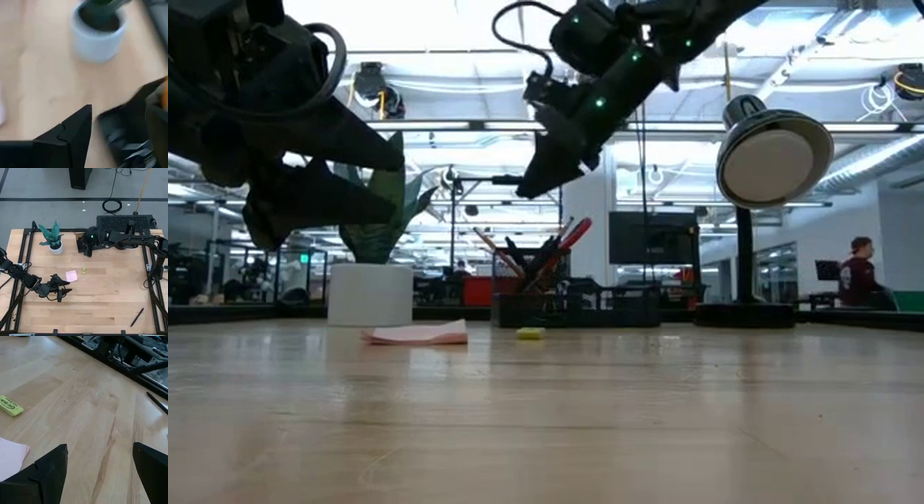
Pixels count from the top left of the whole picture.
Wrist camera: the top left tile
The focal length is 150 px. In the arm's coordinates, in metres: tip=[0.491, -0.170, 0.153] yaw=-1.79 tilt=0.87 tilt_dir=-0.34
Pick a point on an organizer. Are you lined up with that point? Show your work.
Organizer: pixel (129, 135)
Going straight down, the gripper lands at: (96, 141)
Gap right in the image: about 0.048 m
Gap up in the image: about 0.007 m
Image right, in the arm's axes = (cos(yaw), sin(yaw)) = (cos(-1.79), sin(-1.79)) = (-0.217, -0.976)
Image up, in the arm's axes = (-sin(yaw), cos(yaw)) = (0.976, -0.217)
Move = gap right * image right + gap up * image up = 0.048 * (-0.217, -0.976) + 0.007 * (0.976, -0.217) = (-0.004, -0.048) m
Goal = tip + move = (0.491, -0.170) + (-0.004, -0.048) = (0.487, -0.218) m
Distance to move = sqrt((-0.004)^2 + (-0.048)^2) = 0.048 m
Lined up (within 0.02 m)? 0.048 >= 0.02, so no
